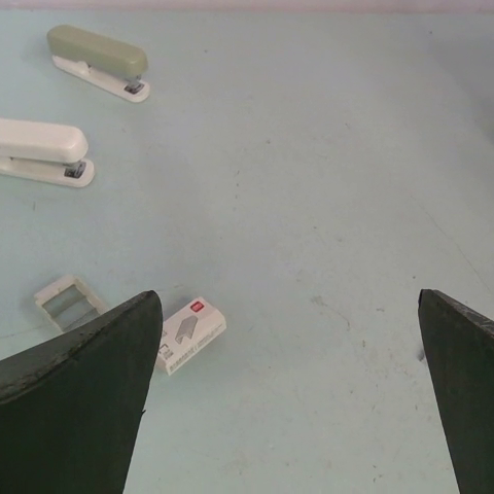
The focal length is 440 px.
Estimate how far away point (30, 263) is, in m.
0.34
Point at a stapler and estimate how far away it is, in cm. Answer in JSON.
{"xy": [18, 148], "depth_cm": 34.7}
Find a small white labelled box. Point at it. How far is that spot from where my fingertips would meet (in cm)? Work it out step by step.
Where the fingertips would meet: at (289, 301), depth: about 14.9 cm
Small white labelled box: at (193, 326), depth: about 31.5 cm
Forward = object depth - fingertip depth = 31.5 - 14.9 = 16.6 cm
Right of the fingertips: about -7.0 cm
Down from the fingertips: about 3.8 cm
Straight-line distance = sqrt(forward^2 + right^2 + down^2) = sqrt(16.6^2 + (-7.0)^2 + 3.8^2) = 18.4 cm
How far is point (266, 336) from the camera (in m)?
0.35
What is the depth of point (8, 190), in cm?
36.6
